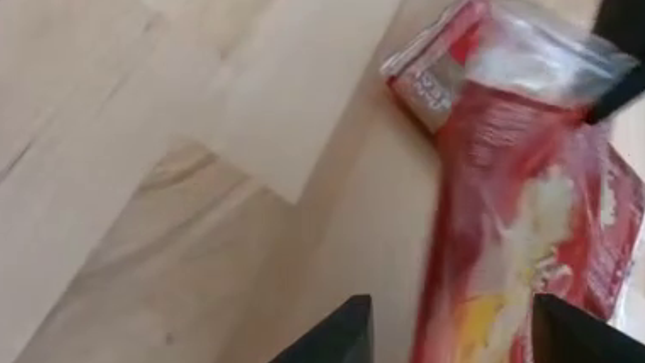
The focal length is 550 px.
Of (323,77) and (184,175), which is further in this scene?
(323,77)

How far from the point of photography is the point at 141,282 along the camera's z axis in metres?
0.164

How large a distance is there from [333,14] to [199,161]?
9.4cm

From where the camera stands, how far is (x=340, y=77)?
22.9 cm

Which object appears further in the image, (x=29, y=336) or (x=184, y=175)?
(x=184, y=175)

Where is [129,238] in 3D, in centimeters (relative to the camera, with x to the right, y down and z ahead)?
(-5.4, 1.7, 16.8)

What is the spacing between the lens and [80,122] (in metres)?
0.173

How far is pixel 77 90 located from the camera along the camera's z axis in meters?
0.176

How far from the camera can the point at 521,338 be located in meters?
0.145

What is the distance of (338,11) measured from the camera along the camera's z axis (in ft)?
0.792

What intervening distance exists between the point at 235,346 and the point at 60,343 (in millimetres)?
46

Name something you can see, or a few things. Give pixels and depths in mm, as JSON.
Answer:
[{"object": "bag", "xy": [521, 279], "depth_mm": 147}]

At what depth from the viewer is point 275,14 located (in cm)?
22.3

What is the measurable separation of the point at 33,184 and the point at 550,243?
145 millimetres

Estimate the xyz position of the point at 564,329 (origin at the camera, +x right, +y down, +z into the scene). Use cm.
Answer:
(3.9, 2.4, 8.2)

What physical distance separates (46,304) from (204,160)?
0.203 feet

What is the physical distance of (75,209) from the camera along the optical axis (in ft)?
0.536

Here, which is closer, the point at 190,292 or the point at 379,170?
the point at 190,292
